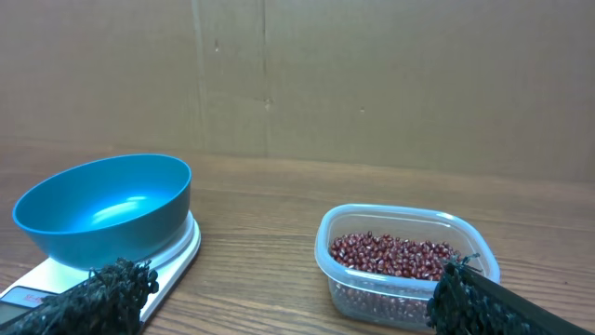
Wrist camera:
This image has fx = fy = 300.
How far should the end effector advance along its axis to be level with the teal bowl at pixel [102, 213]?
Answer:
around 0.247 m
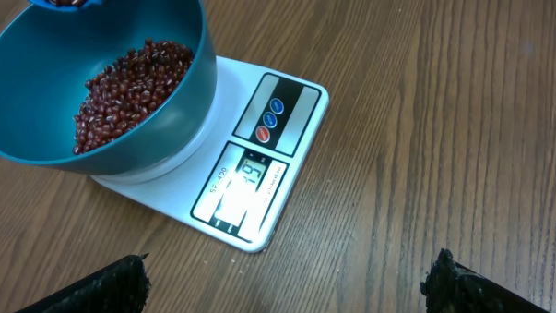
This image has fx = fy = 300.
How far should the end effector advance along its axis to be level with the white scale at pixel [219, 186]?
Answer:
around 0.135 m
